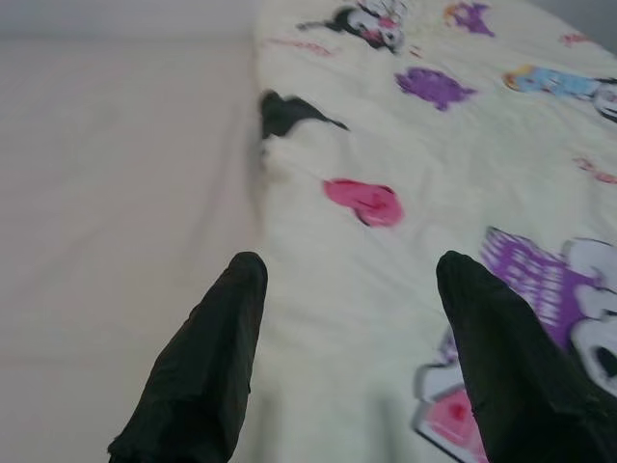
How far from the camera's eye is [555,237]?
1.061 feet

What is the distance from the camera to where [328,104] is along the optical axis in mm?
481

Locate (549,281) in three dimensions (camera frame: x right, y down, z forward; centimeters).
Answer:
(17.3, 3.7, 28.3)

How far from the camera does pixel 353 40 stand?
700 millimetres

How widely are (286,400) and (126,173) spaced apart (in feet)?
1.183

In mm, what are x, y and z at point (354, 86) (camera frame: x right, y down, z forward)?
(57, -197, 535)

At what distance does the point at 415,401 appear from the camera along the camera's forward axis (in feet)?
0.722

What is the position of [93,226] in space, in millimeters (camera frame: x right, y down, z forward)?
(-223, -4, 396)

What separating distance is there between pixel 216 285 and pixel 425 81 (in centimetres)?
55.5

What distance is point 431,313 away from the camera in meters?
0.256

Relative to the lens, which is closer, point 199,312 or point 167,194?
point 199,312

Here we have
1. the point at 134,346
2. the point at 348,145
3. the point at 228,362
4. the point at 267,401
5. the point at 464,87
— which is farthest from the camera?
the point at 464,87

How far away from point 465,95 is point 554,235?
28.8 cm

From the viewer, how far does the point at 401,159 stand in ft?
1.315

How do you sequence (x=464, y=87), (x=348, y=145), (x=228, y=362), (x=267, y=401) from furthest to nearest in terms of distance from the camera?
(x=464, y=87) > (x=348, y=145) > (x=267, y=401) > (x=228, y=362)

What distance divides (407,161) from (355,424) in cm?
26.6

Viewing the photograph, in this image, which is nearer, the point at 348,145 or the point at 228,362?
the point at 228,362

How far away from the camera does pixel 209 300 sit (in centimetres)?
8.1

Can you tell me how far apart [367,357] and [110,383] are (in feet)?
0.611

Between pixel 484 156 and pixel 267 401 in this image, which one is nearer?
pixel 267 401

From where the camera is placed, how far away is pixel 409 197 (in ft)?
1.147

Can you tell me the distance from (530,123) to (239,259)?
0.503 m

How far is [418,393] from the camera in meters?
0.223
